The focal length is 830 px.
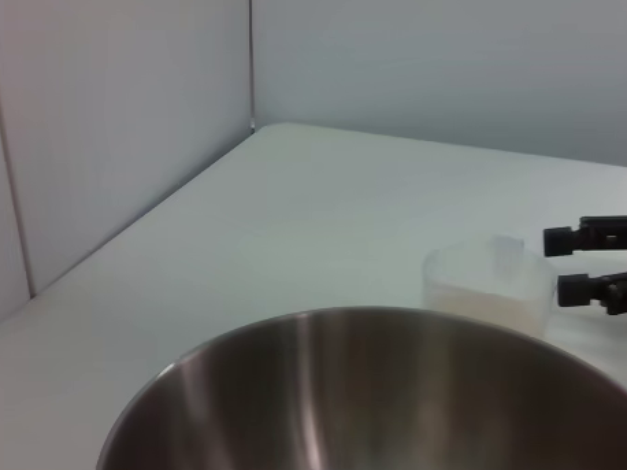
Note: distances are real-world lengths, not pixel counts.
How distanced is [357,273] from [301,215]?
0.342ft

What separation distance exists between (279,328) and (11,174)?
0.772 ft

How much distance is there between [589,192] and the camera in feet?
2.39

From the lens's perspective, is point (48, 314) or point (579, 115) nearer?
point (48, 314)

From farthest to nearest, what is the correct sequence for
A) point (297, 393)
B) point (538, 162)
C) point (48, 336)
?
1. point (538, 162)
2. point (48, 336)
3. point (297, 393)

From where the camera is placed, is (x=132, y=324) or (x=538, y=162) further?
(x=538, y=162)

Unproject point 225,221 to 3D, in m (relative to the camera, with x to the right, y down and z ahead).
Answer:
(-0.073, -0.011, 0.683)

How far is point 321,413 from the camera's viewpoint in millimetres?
411

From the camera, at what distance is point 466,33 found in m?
0.82

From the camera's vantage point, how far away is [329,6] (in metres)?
0.84

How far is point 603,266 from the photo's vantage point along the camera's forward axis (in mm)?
618

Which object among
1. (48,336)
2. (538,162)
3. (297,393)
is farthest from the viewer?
(538,162)

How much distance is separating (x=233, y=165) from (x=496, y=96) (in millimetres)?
270

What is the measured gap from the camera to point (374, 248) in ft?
2.10

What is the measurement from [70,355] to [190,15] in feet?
1.11

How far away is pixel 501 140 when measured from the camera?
864mm

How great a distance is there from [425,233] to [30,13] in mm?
331

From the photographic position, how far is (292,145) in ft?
2.72

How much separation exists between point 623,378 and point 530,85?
1.330 ft

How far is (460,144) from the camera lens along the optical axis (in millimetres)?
873

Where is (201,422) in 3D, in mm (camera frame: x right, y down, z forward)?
(-50, 85, 371)

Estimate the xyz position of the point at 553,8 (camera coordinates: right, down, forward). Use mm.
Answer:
(219, -206, 799)
